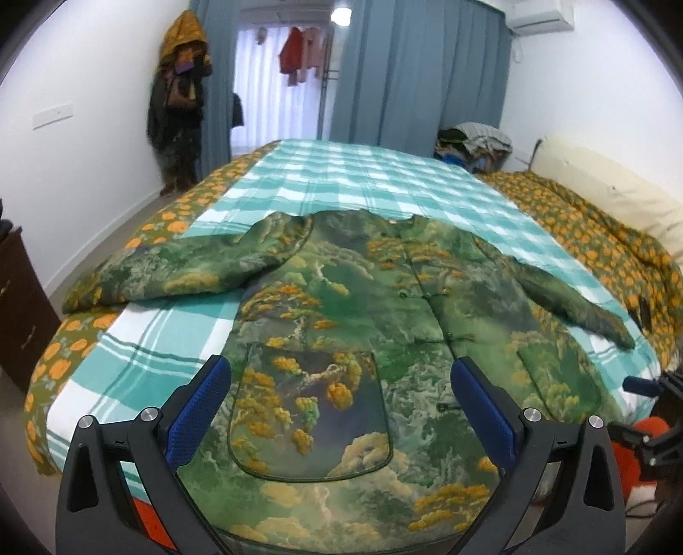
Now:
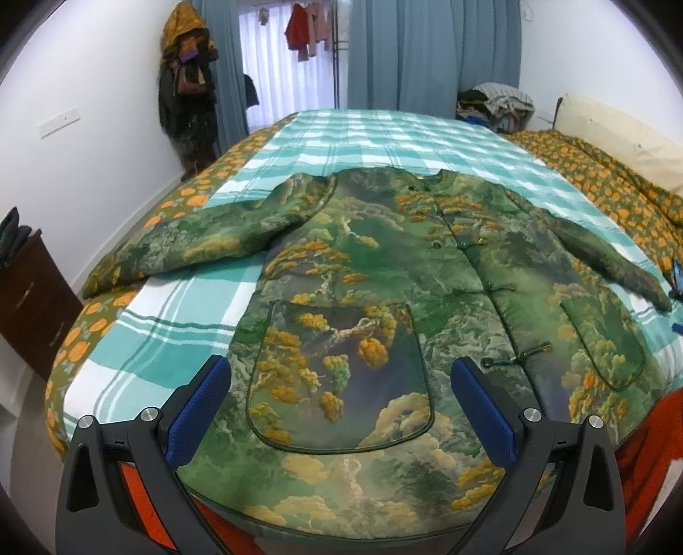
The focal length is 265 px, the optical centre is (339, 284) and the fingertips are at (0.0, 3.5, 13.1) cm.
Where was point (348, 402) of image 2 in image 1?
[317, 439]
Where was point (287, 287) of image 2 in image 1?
[263, 330]
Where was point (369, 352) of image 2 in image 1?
[336, 395]
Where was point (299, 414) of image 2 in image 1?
[274, 448]
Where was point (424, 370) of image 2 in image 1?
[385, 413]
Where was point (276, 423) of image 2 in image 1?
[255, 455]
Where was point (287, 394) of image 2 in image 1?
[263, 429]
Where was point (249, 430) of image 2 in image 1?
[231, 460]
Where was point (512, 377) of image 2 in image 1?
[464, 420]
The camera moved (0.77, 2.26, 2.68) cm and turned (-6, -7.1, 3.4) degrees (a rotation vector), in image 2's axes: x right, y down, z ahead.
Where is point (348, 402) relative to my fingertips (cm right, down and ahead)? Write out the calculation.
In image 1: (317, 439)
Lens distortion: too large to triangulate
Estimated depth ~ 18.4 cm
Right of the camera ~ 0.7 cm
Down from the camera ~ 8.8 cm
Offset = (right, down, depth) - fingertips = (0.7, 8.8, 18.4) - (0.0, 3.5, 13.1) = (0.7, 5.3, 5.3) cm
Would the fingertips close on that exact spot? no
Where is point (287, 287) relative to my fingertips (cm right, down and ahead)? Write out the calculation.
In image 1: (263, 330)
Lens distortion: too large to triangulate
Estimated depth ~ 28.4 cm
Right of the camera = (x - centre x) * depth / focal length = (287 - 339) * 28.4 / 265 = -5.6 cm
Down from the camera = (y - centre y) * depth / focal length = (287 - 284) * 28.4 / 265 = 0.3 cm
Offset = (right, down, depth) - fingertips = (-5.6, 0.3, 28.4) - (0.0, 3.5, 13.1) = (-5.6, -3.2, 15.3) cm
Would the fingertips close on that exact spot? no
